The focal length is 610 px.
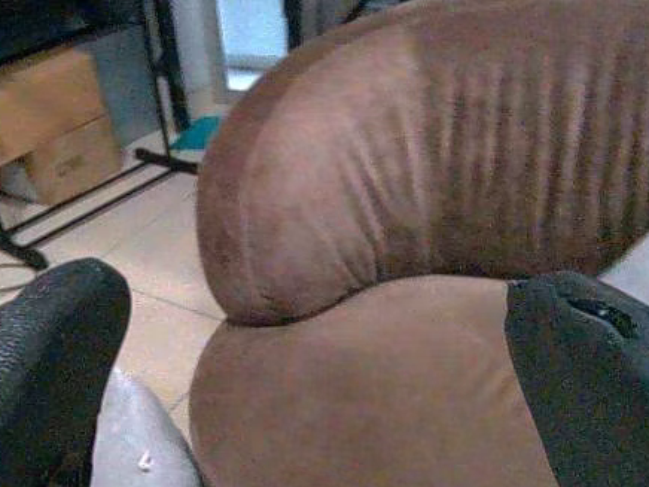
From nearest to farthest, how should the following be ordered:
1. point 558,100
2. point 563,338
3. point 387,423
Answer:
point 563,338
point 387,423
point 558,100

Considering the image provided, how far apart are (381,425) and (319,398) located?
0.08 metres

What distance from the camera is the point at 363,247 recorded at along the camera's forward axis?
0.84 metres

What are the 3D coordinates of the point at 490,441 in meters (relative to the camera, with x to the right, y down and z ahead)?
(0.159, 0.191, 0.601)

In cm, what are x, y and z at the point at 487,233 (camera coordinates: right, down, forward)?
(21.8, -1.4, 84.2)

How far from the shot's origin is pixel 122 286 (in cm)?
10.0

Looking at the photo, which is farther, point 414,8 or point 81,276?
point 414,8

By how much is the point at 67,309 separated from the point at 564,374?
6.5cm

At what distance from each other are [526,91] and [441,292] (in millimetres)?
281

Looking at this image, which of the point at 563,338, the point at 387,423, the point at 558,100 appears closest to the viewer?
the point at 563,338

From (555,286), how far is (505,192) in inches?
29.91

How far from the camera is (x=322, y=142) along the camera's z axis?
772mm

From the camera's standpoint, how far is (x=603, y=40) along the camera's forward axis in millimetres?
775

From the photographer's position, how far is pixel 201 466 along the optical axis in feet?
2.12

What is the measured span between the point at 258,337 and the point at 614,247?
18.06 inches

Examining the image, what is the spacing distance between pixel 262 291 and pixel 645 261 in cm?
41.6

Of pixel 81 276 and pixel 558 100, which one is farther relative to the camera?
pixel 558 100

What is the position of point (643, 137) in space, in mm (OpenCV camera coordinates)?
(377, -125, 756)

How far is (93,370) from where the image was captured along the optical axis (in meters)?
0.08

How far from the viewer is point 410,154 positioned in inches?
32.43

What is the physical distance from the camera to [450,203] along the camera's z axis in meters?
0.84

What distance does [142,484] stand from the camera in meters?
0.60

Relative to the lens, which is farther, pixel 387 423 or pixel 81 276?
pixel 387 423
